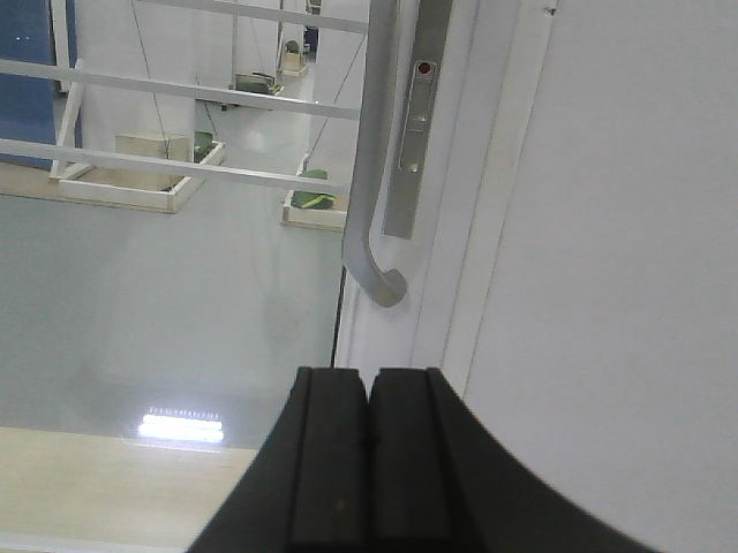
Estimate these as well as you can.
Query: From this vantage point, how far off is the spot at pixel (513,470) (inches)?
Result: 3.3 inches
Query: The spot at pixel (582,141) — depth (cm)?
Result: 47.2 centimeters
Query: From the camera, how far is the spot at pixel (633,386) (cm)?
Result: 56.6 centimeters
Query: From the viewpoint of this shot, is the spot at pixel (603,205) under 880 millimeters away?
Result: Yes
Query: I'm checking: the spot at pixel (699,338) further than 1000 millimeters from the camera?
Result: No
